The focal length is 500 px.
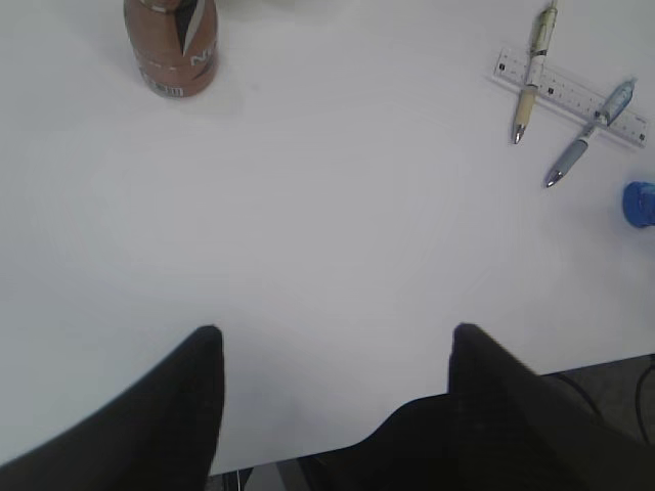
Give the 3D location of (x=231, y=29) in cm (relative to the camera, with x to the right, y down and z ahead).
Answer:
(-7.8, -16.1, 40.9)

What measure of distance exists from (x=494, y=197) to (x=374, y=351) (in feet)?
0.567

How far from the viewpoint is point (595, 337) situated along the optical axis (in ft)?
1.478

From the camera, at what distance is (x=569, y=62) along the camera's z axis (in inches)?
19.19

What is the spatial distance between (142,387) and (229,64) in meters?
0.355

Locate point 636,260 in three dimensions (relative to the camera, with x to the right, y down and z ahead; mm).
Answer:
(286, 30, 472)

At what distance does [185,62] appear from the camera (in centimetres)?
33.1

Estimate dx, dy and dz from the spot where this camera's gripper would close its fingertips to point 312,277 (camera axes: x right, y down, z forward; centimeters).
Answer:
(-1.4, 0.7, 27.3)

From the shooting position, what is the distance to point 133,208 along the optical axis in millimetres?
369

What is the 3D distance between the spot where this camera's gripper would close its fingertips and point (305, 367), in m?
0.273

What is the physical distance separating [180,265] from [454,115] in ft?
0.873

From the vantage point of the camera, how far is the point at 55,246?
1.155ft

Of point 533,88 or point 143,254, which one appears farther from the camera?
point 533,88

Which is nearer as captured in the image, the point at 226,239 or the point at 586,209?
the point at 226,239

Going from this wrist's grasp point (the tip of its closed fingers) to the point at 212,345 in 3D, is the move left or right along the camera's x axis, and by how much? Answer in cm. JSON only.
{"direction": "left", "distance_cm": 2.7}

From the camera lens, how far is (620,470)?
6.4cm

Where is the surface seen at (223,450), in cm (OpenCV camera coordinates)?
(-7.4, 15.8, 36.0)

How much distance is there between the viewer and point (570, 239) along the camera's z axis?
0.458 m

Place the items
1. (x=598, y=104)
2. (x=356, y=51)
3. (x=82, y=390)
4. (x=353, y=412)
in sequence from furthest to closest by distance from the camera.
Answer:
(x=598, y=104)
(x=356, y=51)
(x=353, y=412)
(x=82, y=390)

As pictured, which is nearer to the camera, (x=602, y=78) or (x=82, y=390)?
(x=82, y=390)

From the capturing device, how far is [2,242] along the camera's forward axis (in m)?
0.345

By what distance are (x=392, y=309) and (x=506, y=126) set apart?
0.199 meters

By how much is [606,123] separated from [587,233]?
0.354ft

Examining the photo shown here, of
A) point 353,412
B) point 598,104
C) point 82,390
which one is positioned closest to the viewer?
point 82,390

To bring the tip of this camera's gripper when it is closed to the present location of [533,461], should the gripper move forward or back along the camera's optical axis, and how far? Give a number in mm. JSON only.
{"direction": "back", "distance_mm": 45}

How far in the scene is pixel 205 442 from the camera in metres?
0.105

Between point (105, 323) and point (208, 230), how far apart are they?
3.73 inches
